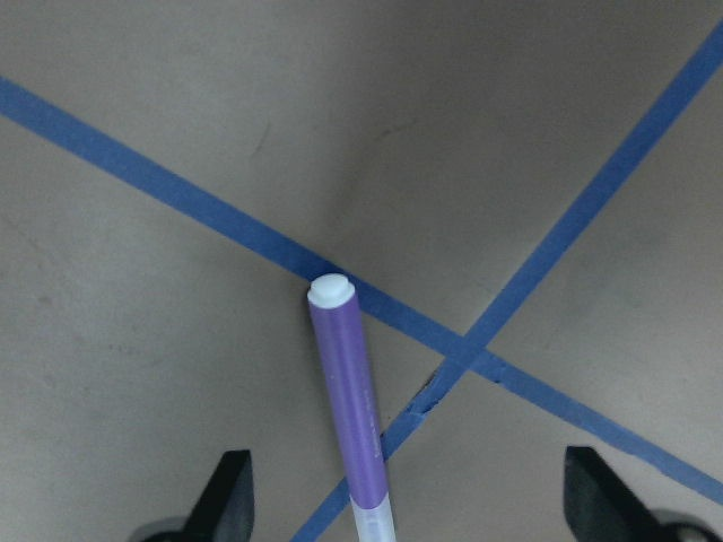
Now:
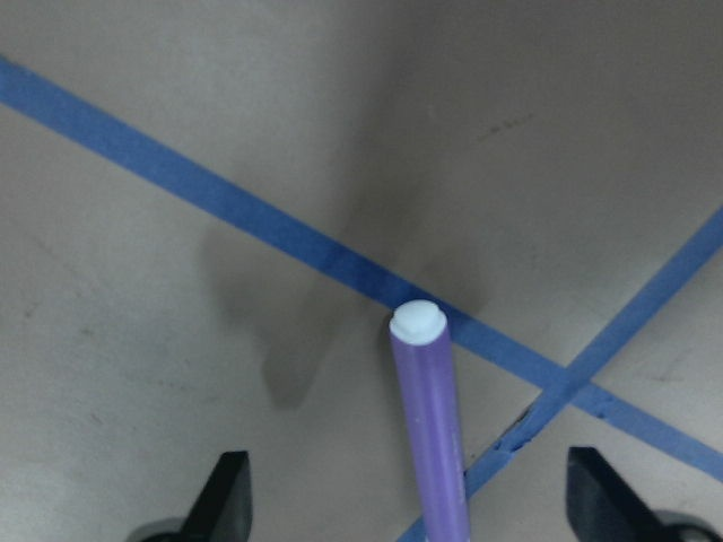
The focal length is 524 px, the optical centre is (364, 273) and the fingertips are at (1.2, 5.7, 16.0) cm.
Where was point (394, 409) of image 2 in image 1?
[318, 373]
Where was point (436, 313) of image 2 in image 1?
[346, 283]
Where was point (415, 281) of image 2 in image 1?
[329, 258]
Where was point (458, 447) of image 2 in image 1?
[371, 404]
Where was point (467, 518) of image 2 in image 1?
[385, 477]
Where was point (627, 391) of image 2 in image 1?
[518, 358]
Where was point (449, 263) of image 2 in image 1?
[355, 243]
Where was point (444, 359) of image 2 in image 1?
[354, 323]
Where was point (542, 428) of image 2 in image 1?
[447, 391]
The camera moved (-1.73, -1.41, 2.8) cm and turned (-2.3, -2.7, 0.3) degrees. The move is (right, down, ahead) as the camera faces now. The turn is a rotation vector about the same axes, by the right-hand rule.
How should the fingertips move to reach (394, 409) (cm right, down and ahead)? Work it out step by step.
Match in image 1: (318, 373)
Lens distortion: small
Without the rotation = (318, 373) rotated by (2.3, 2.7, -0.3) degrees = (343, 351)
Shift in y = 351 - 409 = -58 px
Pixels from centre = 351 - 273 = 78 px
Depth = (focal length · move down - pixels from centre · move ahead) / shift = (524 · (-1.41) - 78 · 2.8) / (-58) = (-738.84 - 218.4) / (-58) = -957.24 / (-58) = 16.5 cm
Right of the camera = (x - centre x) · depth / focal length = (394 - 364) · 16.5 / 524 = 0.9 cm
Down from the camera = (y - centre y) · depth / focal length = (409 - 273) · 16.5 / 524 = 4.3 cm
From the fingertips = (right, down, depth) - fingertips = (0.9, 4.3, 16.5) - (1.2, 5.7, 16.0) = (-0.3, -1.4, 0.5) cm
If I closed now, would that point be between the fingertips? maybe
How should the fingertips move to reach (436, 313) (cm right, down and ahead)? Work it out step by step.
Match in image 1: (346, 283)
Lens distortion: small
Without the rotation = (346, 283) rotated by (2.3, 2.7, -0.3) degrees = (371, 262)
Shift in x = 371 - 436 = -65 px
Pixels from centre = 371 - 364 = 7 px
Depth = (focal length · move right - pixels from centre · move ahead) / shift = (524 · (-1.73) - 7 · 2.8) / (-65) = (-906.52 - 19.6) / (-65) = -926.12 / (-65) = 14.2 cm
Right of the camera = (x - centre x) · depth / focal length = (436 - 364) · 14.2 / 524 = 2.0 cm
Down from the camera = (y - centre y) · depth / focal length = (313 - 273) · 14.2 / 524 = 1.1 cm
From the fingertips = (right, down, depth) - fingertips = (2.0, 1.1, 14.2) - (1.2, 5.7, 16.0) = (0.8, -4.6, -1.8) cm
If I closed now, would that point be between the fingertips? no
